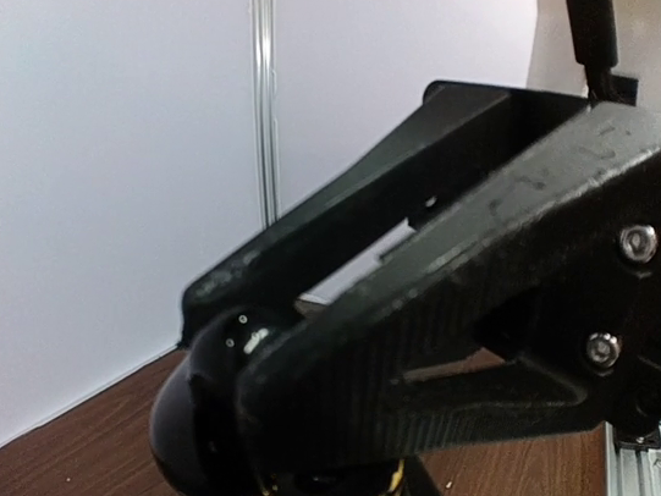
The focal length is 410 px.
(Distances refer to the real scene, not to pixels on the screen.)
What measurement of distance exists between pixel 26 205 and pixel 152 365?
0.338m

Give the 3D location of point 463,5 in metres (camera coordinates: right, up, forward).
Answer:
(0.239, 0.438, 0.627)

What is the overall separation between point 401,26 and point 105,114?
54.9 cm

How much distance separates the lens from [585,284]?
0.061m

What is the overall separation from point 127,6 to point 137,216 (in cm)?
36.2

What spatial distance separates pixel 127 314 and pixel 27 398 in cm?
22.7

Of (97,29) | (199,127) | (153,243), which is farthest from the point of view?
(199,127)

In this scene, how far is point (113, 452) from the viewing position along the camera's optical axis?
1.434ft

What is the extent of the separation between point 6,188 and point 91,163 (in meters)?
0.145

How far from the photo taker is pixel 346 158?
32.57 inches

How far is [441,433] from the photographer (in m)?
0.050

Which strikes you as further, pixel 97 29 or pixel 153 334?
pixel 153 334

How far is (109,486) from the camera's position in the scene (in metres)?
0.380

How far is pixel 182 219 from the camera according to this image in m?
0.733

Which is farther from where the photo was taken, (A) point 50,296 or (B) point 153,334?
(B) point 153,334

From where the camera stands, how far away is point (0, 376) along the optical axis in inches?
17.12

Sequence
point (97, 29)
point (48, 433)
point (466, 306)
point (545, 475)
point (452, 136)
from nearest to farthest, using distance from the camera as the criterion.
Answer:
point (466, 306), point (452, 136), point (545, 475), point (48, 433), point (97, 29)

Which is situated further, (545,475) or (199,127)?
(199,127)

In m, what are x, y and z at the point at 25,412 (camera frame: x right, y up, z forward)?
(-0.456, -0.244, 0.462)

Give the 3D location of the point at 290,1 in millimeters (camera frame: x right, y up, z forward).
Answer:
(-90, 541, 791)

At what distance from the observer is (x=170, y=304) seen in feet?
2.365

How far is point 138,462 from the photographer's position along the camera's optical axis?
0.425 metres

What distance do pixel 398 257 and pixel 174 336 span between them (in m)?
0.770
